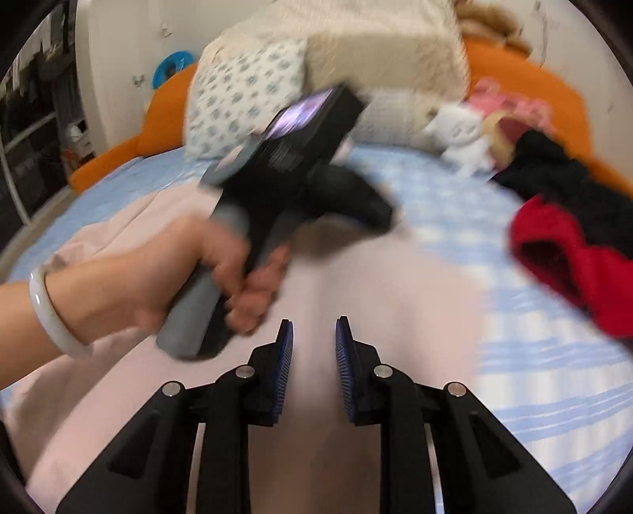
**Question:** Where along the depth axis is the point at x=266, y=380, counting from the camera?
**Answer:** 7.9 centimeters

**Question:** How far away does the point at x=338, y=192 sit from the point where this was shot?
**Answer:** 16.9 centimeters

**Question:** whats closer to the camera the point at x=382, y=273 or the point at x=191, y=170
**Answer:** the point at x=382, y=273

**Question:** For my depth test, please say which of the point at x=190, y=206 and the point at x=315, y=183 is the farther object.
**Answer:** the point at x=190, y=206

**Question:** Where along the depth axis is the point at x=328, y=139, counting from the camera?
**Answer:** 16.5 centimeters

